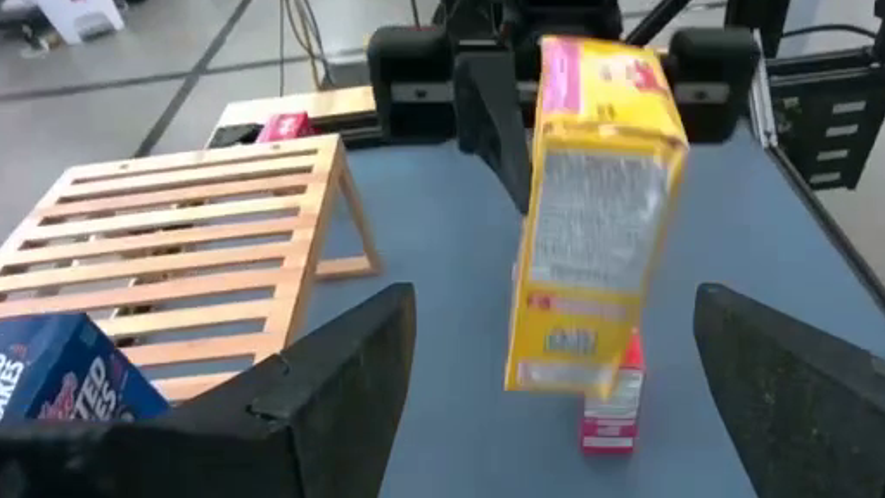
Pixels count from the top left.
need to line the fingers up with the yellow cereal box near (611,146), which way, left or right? right
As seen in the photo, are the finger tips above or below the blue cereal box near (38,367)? Above
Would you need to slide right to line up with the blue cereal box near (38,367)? No
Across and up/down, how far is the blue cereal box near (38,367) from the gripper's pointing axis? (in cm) left 17.0 / down 6.0
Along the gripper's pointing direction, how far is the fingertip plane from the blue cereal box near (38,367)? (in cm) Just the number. 6.2
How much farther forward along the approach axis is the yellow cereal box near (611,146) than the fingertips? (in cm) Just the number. 5.5
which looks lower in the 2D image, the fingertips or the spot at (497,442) The spot at (497,442)
